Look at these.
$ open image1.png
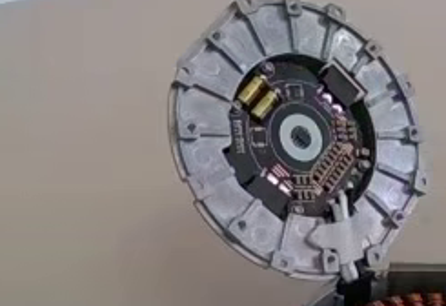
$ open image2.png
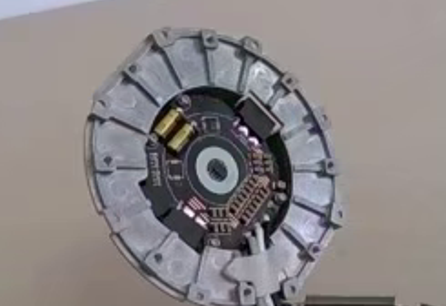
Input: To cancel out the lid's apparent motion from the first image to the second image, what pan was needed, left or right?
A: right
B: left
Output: B
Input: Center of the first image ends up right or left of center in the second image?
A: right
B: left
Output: B
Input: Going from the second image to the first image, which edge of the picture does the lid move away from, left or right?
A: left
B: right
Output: A
